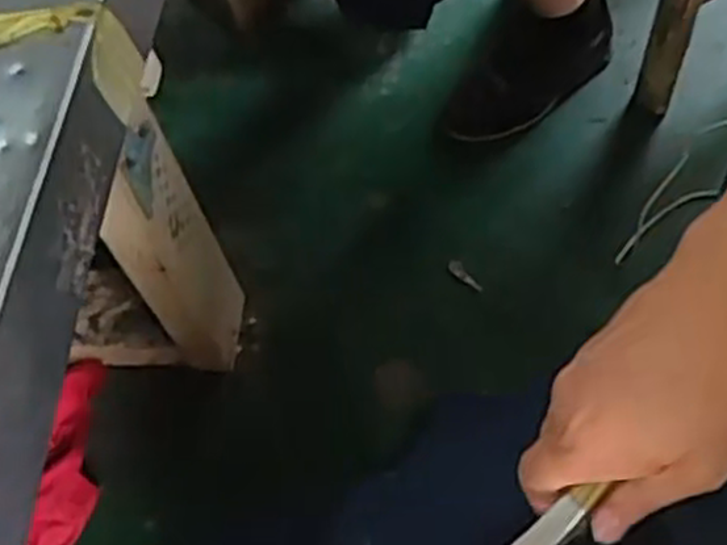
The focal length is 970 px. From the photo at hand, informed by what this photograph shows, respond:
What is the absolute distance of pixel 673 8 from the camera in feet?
3.65

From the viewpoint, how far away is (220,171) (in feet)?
4.16

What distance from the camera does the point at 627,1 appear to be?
1.33 metres

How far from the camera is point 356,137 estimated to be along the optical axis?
128.2 cm

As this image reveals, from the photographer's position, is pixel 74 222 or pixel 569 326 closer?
pixel 74 222

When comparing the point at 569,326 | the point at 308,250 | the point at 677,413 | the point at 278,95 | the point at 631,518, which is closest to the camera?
the point at 677,413

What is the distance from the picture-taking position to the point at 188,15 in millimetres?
1396

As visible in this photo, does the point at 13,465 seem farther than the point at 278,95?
No

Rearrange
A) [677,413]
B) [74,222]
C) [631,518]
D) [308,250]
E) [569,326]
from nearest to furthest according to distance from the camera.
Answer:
[677,413]
[631,518]
[74,222]
[569,326]
[308,250]

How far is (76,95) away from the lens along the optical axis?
45.8cm

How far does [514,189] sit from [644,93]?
0.22 meters

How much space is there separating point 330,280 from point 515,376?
26.2 centimetres

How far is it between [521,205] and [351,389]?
0.32 meters

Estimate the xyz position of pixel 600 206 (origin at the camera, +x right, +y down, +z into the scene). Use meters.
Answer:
(0.296, -0.082, 1.179)

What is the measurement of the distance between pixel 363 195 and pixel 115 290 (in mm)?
327

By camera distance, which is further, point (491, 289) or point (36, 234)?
point (491, 289)

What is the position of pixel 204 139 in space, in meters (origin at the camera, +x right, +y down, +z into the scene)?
(-0.206, -0.176, 1.284)

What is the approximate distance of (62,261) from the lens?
1.452 feet

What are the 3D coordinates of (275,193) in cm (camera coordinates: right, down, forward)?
(-11.2, -10.4, 126.4)

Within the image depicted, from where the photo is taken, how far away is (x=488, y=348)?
1.10 m

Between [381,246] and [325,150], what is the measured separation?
6.75 inches

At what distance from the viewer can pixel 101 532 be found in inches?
42.01

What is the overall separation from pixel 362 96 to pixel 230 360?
0.43 m
